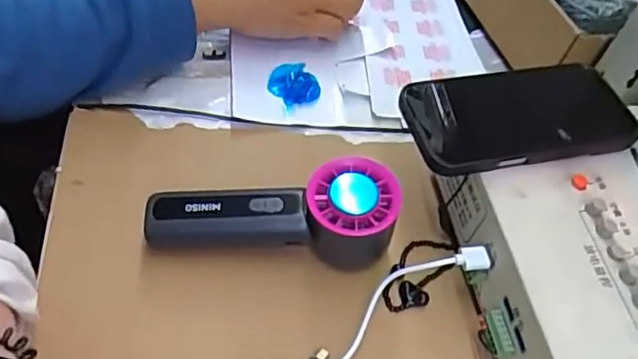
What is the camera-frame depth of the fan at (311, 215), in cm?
37.9
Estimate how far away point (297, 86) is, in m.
0.47
